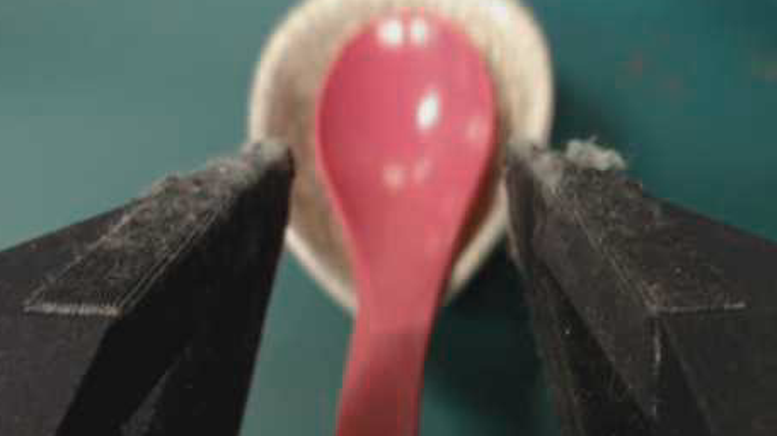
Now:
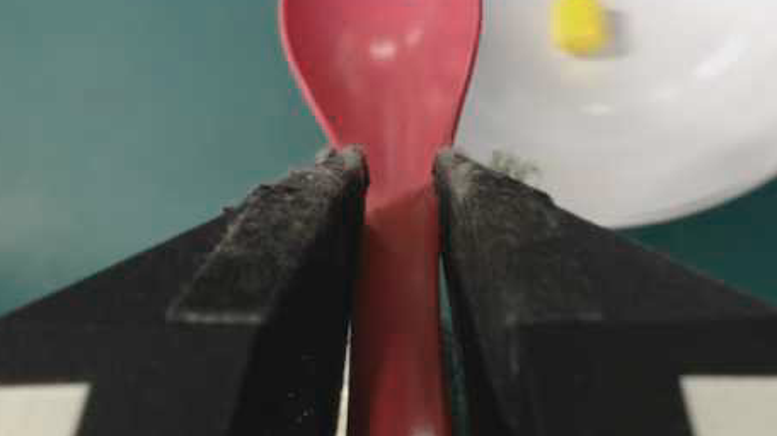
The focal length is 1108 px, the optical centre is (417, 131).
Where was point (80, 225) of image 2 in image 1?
out of view
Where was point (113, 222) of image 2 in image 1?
out of view
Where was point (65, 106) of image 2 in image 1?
out of view
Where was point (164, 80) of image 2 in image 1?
out of view
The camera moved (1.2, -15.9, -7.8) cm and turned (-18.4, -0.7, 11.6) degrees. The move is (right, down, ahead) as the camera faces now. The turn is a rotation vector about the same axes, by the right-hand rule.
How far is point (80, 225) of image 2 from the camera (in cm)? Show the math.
Match in image 1: out of view, so can't triangulate
Estimated depth ≈ 36.1 cm
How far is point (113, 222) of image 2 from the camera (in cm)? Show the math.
Match in image 1: out of view, so can't triangulate
Estimated depth ≈ 35.9 cm
